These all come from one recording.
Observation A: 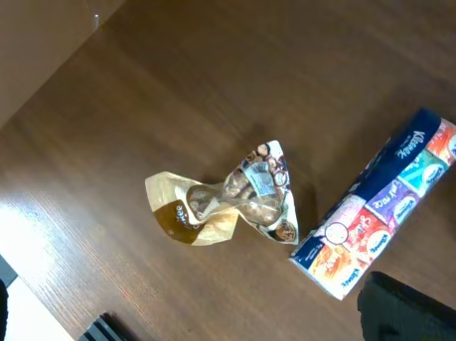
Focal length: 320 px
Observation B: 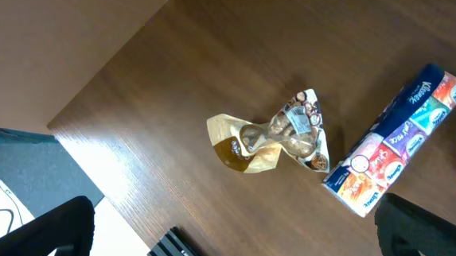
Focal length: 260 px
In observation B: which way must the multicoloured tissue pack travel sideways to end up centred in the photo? left
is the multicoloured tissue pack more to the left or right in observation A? right
